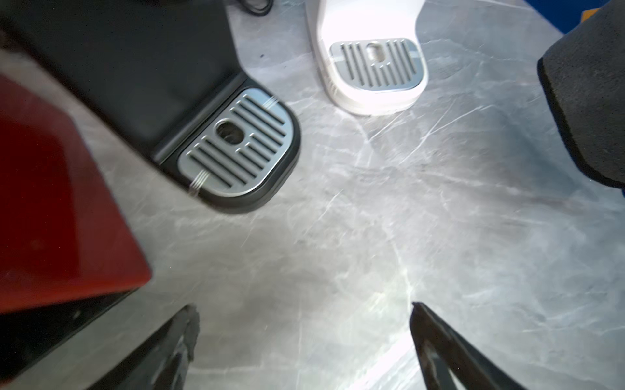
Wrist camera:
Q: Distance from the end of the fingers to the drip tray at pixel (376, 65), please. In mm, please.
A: 241 mm.
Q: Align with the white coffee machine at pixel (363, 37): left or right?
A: Right.
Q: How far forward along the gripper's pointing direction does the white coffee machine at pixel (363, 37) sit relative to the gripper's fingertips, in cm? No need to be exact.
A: 23 cm.
